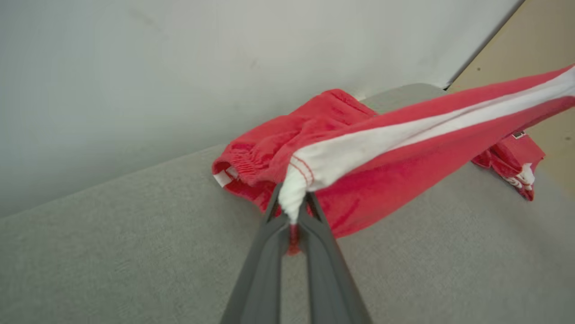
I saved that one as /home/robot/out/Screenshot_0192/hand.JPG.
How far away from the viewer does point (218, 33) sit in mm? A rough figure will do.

339 mm.

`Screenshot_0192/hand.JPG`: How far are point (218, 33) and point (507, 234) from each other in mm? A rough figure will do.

514 mm.

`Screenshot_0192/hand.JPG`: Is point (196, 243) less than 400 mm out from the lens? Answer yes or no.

Yes.

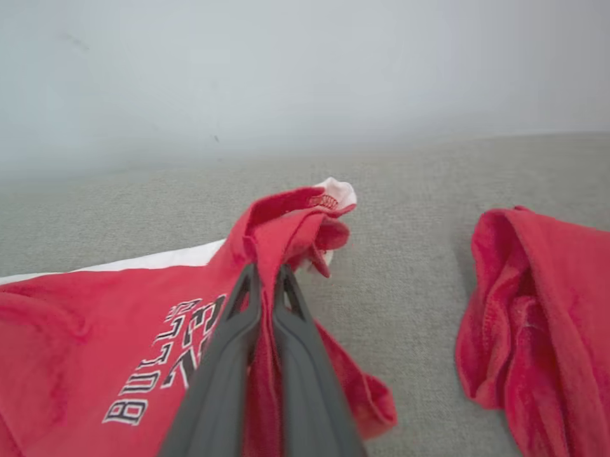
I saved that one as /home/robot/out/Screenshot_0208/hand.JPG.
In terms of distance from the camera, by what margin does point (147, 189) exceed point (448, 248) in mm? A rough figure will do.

98 mm.

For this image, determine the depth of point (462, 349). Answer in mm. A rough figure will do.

164 mm.

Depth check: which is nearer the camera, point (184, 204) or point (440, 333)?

Point (440, 333).

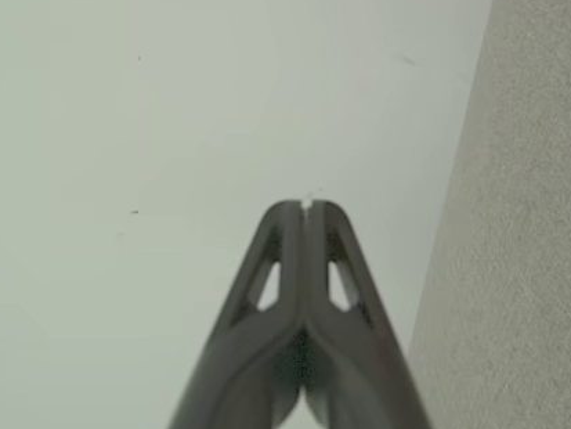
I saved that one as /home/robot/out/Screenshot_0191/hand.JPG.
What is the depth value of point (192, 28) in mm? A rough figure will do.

600 mm.

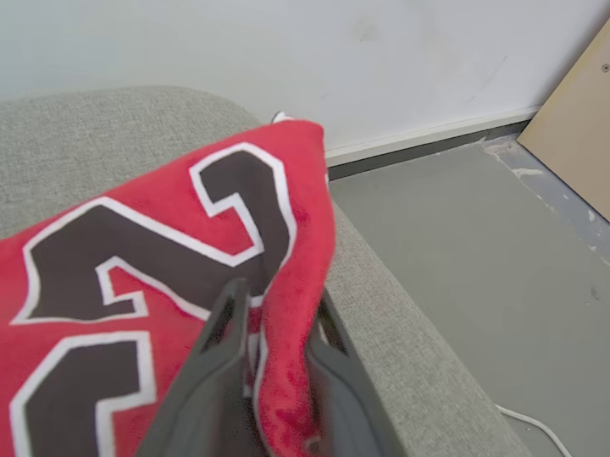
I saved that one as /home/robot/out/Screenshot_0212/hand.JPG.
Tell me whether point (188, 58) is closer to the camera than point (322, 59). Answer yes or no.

Yes.

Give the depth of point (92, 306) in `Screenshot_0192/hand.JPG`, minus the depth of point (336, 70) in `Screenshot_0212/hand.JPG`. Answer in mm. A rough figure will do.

-342 mm.

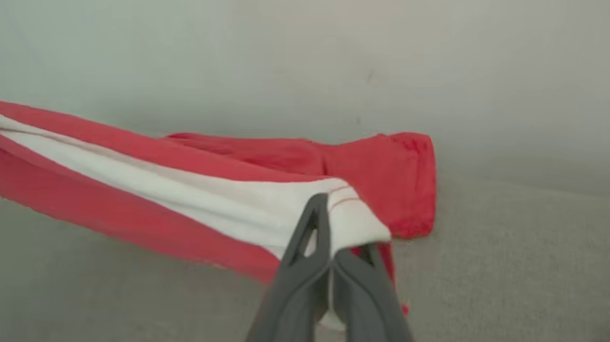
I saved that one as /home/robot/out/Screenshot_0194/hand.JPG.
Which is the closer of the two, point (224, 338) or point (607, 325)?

Point (607, 325).

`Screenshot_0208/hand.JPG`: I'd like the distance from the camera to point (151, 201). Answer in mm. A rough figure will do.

290 mm.

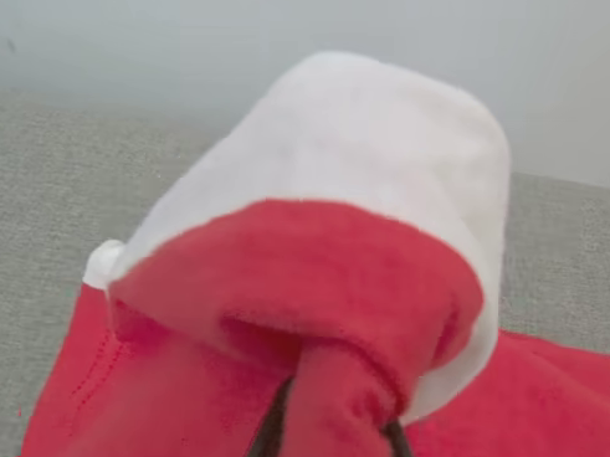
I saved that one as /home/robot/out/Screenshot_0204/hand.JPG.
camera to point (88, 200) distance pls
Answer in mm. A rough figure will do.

290 mm.

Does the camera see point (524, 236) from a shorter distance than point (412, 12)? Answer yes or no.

Yes.

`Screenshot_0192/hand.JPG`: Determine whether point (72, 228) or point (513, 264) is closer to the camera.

Point (72, 228).

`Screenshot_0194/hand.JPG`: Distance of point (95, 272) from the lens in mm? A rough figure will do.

347 mm.

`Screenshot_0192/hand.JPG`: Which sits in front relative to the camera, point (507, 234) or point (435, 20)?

Point (507, 234).

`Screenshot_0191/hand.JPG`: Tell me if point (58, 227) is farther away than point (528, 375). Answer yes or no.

Yes.

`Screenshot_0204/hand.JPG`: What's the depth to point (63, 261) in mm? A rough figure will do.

259 mm.

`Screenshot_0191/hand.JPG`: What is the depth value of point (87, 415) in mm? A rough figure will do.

842 mm.

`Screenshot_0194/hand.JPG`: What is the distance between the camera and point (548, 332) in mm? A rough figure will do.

222 mm.

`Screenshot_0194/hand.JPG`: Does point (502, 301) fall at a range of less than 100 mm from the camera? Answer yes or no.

No.

